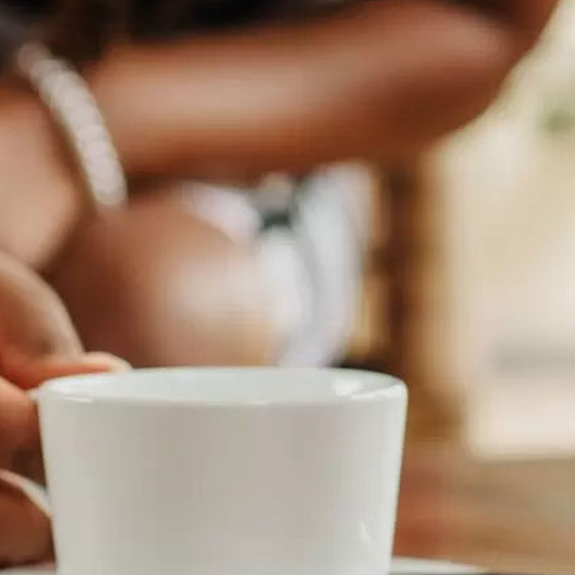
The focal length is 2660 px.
Find the depth of the white tea cup near 223,503.
(a) 32 centimeters
(b) 117 centimeters
(c) 224 centimeters
(d) 62 centimeters
d
From the camera, how far is pixel 231,569?
(a) 62 centimeters
(b) 202 centimeters
(c) 34 centimeters
(d) 112 centimeters
a
What is the direct line distance between the white tea cup near 223,503 and pixel 17,409?
(a) 8 centimeters
(b) 12 centimeters
a
What is the Euclidean distance between pixel 231,569 and pixel 3,425?
(a) 4 centimeters
(b) 8 centimeters
b
Tell me the distance from the viewpoint to pixel 3,425.
(a) 21 centimeters
(b) 38 centimeters
(c) 67 centimeters
c
how far away is pixel 17,409 from the camera in this shot
(a) 47 centimeters
(b) 33 centimeters
(c) 67 centimeters
c
Camera-to-pixel 255,434 range?
(a) 61 centimeters
(b) 113 centimeters
a
